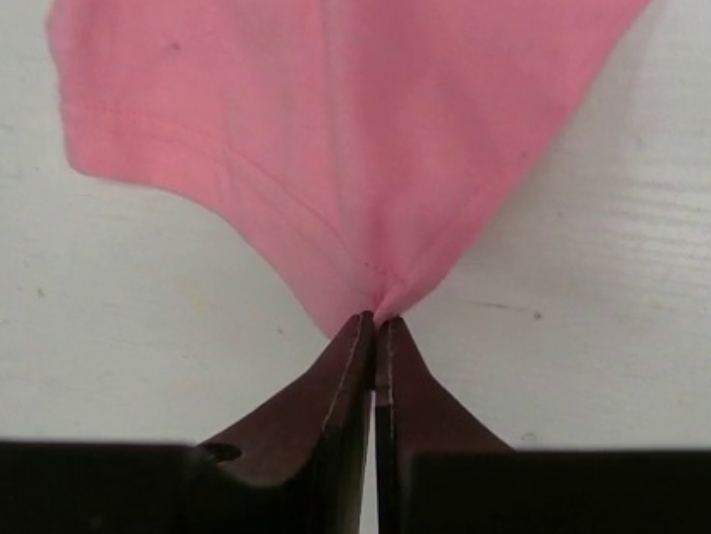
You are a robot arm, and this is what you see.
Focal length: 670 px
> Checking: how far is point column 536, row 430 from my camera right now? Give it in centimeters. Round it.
around 23 centimeters
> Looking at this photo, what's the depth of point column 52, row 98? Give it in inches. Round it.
around 9 inches
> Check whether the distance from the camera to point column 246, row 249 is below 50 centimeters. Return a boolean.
true
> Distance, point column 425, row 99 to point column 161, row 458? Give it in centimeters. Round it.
around 17 centimeters
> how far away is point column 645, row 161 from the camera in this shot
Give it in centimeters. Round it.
around 19 centimeters
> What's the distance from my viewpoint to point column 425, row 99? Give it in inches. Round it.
around 7 inches
